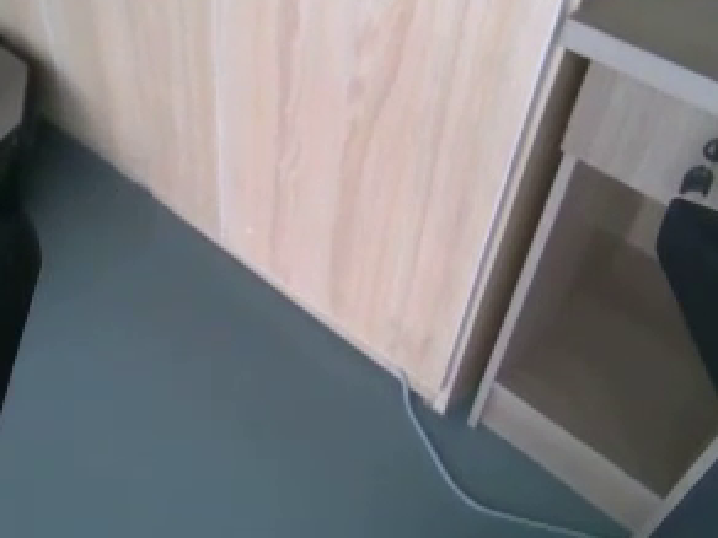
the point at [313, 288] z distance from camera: 105.7 cm.
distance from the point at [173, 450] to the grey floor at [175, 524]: 9.4 cm.
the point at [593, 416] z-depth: 98.4 cm.
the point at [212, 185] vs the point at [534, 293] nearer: The point at [534, 293].
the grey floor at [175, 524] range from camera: 93.8 cm.
